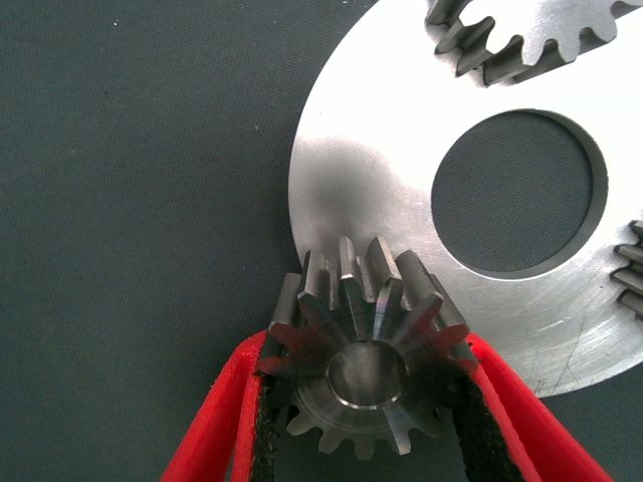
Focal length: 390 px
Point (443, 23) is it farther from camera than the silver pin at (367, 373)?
yes

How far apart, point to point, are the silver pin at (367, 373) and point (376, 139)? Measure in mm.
66

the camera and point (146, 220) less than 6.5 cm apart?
no

